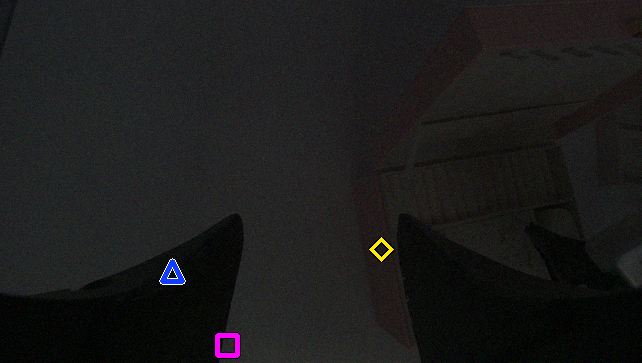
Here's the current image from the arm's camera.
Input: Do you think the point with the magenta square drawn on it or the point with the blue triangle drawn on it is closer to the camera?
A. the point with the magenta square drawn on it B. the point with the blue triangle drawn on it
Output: B
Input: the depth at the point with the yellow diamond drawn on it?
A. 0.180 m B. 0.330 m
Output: B
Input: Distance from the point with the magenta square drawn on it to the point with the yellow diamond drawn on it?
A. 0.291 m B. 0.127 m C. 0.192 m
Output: C
